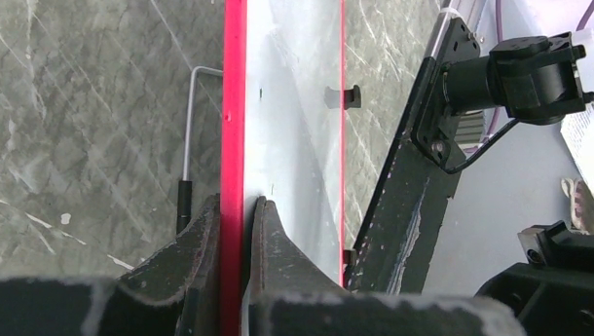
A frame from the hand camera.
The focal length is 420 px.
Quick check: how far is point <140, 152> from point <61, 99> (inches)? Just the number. 2.5
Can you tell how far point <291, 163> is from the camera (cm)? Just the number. 19.4
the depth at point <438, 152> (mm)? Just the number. 525
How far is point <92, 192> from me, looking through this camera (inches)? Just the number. 10.7
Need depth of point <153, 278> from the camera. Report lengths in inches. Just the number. 3.0
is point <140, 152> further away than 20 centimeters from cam yep
